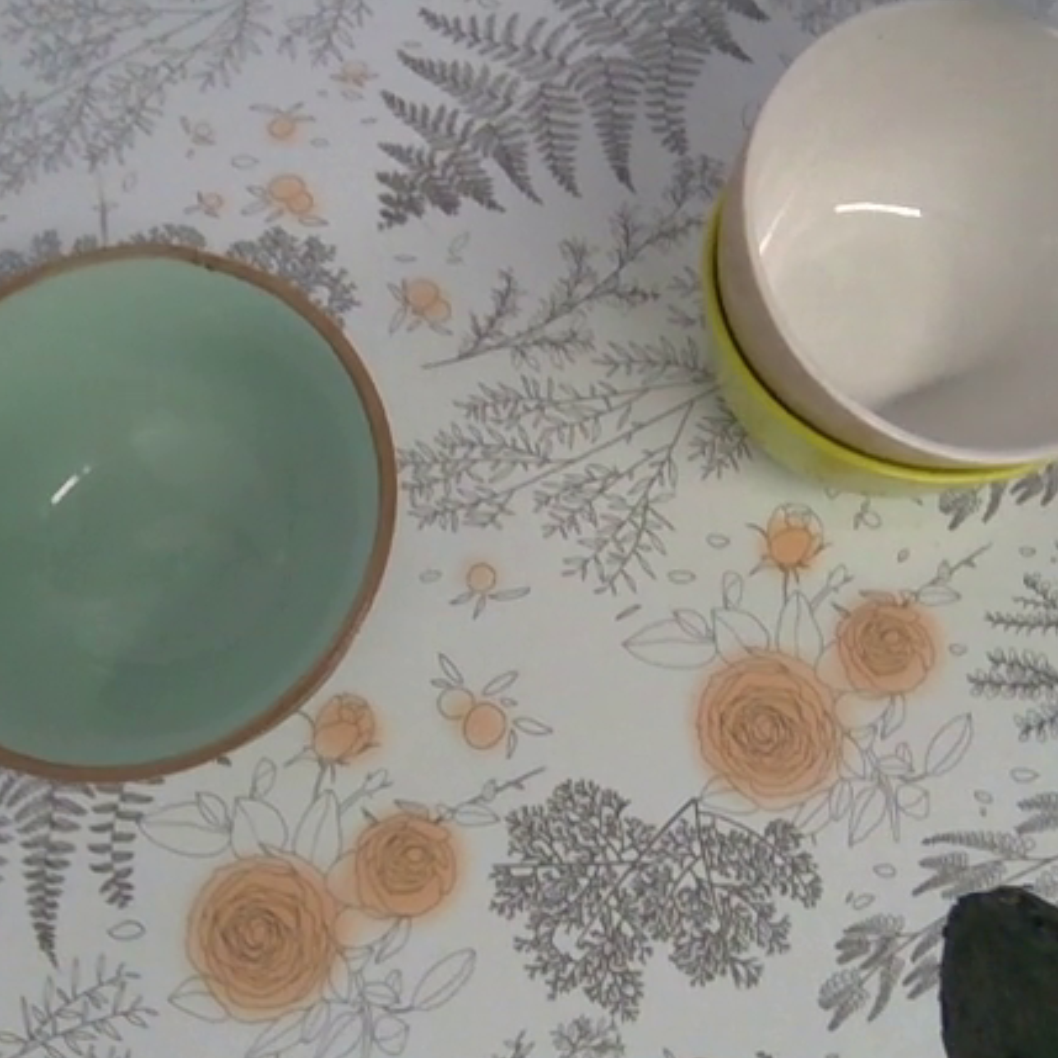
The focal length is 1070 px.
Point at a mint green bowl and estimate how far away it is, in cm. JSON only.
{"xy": [122, 509], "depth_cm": 27.1}
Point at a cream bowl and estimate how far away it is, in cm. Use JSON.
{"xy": [972, 215], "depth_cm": 29.2}
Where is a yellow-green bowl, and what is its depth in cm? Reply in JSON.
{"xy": [792, 440], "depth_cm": 27.0}
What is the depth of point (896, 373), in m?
0.30
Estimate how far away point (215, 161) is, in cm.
35.2
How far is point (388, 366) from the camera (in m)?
0.33
